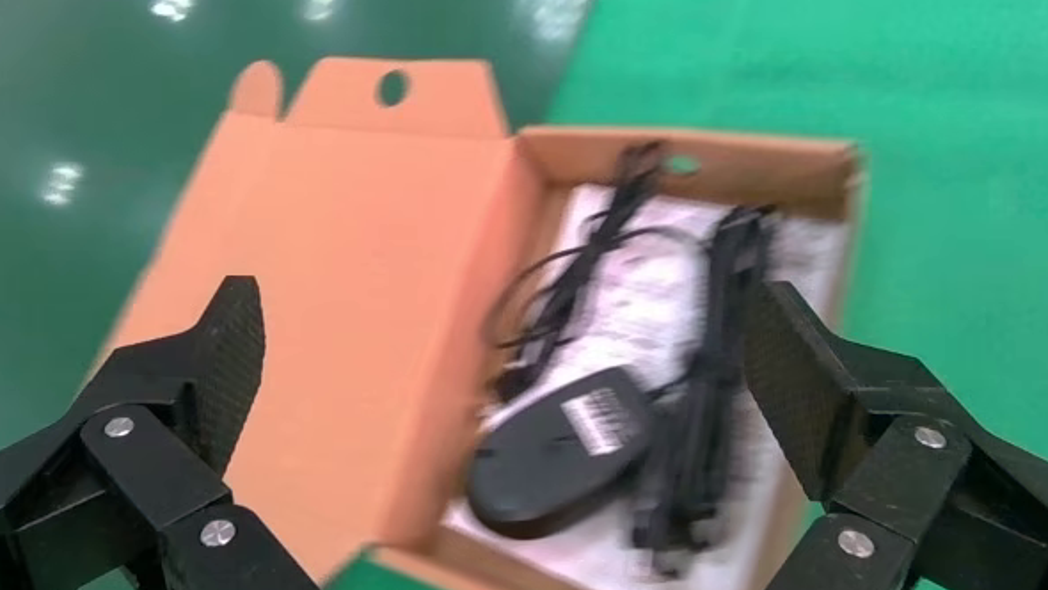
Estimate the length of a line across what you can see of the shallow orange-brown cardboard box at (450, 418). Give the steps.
Actual size ≈ 23.3 cm
Opposite edges: (416, 576), (514, 135)
Size in pixels = √((514 - 416)² + (576 - 135)²) = 452 px
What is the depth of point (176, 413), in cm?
11.5
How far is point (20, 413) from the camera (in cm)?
54.2
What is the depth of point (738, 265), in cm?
37.3
